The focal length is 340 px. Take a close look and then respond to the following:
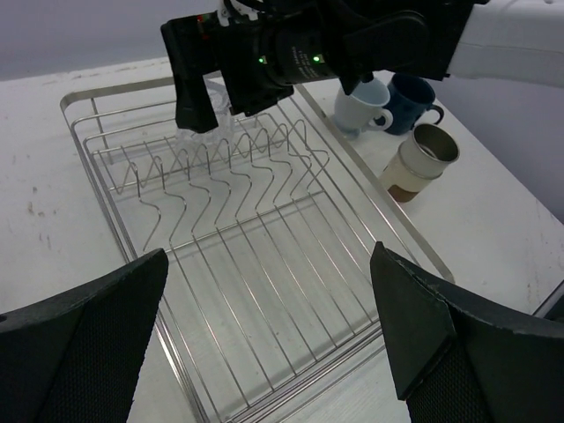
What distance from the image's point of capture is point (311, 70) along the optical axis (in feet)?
0.907

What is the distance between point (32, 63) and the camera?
0.536 meters

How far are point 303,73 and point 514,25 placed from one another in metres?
0.147

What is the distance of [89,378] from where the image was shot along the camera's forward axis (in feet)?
0.289

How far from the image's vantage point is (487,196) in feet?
2.145

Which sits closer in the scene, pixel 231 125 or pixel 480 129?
pixel 231 125

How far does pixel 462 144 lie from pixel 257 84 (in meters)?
0.558

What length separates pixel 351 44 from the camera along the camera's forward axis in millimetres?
238

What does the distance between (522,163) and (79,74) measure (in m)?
0.869

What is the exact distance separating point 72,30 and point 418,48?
0.552 metres

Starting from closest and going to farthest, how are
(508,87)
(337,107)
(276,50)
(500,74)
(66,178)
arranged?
(500,74) < (276,50) < (66,178) < (337,107) < (508,87)

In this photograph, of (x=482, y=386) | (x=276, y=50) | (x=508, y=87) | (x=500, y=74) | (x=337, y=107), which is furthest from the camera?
(x=508, y=87)

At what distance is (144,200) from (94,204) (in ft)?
0.195

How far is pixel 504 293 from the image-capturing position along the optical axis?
544 mm

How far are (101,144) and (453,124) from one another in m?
0.689

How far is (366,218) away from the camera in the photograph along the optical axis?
544 millimetres

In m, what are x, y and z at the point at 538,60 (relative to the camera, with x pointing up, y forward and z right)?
(0.102, 0.224, 0.166)

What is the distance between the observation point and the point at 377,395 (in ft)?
1.346

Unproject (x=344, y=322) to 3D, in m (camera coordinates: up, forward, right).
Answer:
(-0.141, 0.446, 0.073)

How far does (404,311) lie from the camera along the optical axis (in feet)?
0.366

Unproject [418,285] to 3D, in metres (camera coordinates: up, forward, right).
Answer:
(-0.022, 0.104, 0.040)

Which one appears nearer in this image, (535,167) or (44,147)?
(44,147)

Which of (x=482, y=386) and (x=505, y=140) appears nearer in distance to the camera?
(x=482, y=386)
